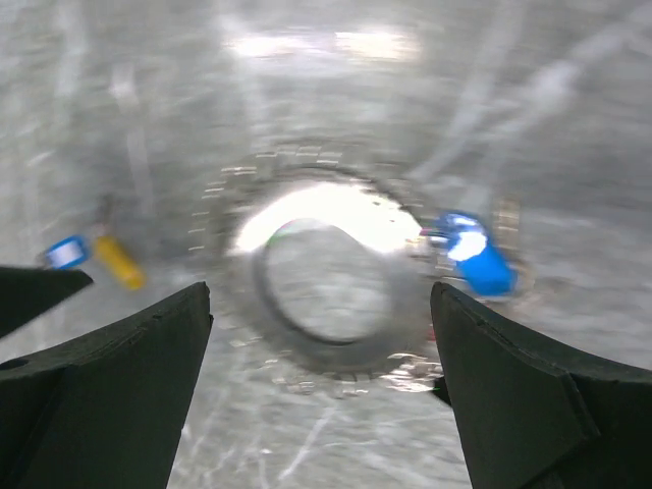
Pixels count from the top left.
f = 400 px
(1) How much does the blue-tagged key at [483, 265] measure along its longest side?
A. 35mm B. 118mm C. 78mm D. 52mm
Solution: D. 52mm
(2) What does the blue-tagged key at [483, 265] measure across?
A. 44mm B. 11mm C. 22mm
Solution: C. 22mm
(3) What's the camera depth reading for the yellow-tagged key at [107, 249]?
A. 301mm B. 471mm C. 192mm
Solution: A. 301mm
